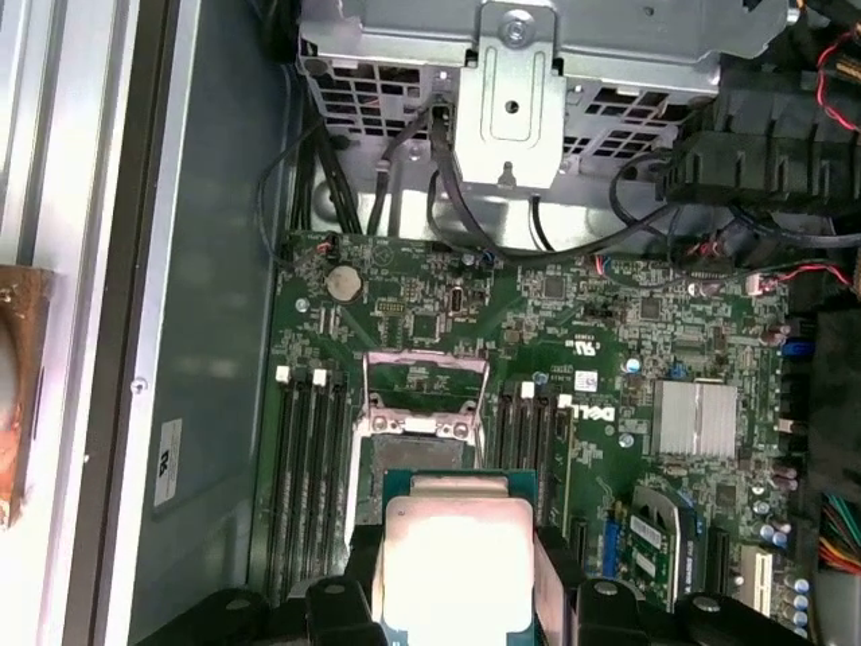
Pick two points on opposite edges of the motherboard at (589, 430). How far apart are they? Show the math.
Physical size ~ 30.2 cm
Edges: (262, 414), (778, 440)
Size in the image = sqrt((778 - 262)**2 + (440 - 414)**2) = 517 px
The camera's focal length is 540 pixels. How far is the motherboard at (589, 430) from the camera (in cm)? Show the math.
Distance = focal length * physical size / size in the image = 540 * 30.2 / 517 = 31.5 cm
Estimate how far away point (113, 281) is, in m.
0.159
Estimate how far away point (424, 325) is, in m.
0.312
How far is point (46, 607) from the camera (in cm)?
31.6
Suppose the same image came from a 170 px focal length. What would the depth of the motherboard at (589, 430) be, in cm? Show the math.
Distance = focal length * physical size / size in the image = 170 * 30.2 / 517 = 9.9 cm
